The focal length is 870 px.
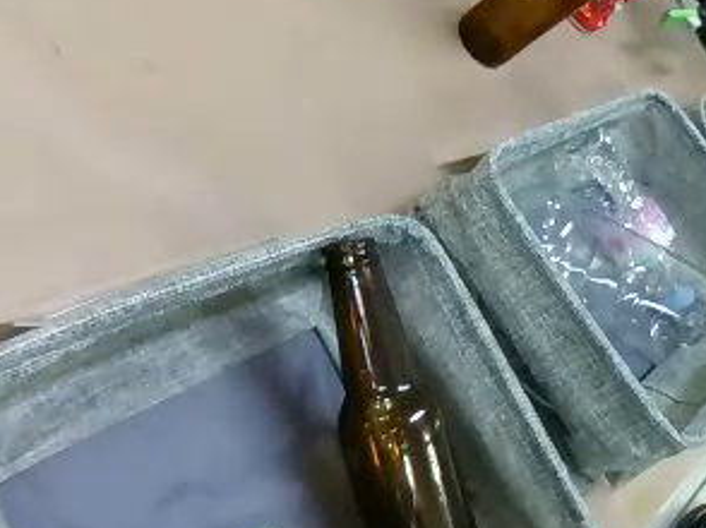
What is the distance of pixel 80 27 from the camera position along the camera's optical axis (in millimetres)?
467

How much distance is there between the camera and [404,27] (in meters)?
0.657

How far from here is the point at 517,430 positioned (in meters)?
0.443

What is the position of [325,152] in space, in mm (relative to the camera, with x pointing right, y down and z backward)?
(-18, -70, -547)

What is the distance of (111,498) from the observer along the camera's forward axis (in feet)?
1.214

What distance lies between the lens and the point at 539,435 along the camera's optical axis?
1.434 feet

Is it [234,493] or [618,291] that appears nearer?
[234,493]

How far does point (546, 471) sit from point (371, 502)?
99 millimetres

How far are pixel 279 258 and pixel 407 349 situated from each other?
0.078 metres

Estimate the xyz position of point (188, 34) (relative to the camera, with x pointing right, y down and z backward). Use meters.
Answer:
(-0.103, -0.139, -0.517)

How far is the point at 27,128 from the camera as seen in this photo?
42.3cm

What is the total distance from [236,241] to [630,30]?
0.635 meters

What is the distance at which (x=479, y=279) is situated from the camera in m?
0.516

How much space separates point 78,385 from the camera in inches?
14.96

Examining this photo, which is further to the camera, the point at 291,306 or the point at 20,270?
the point at 291,306

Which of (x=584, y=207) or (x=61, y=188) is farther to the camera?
(x=584, y=207)

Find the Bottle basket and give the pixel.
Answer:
(18, 433)

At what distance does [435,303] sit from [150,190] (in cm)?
16.3
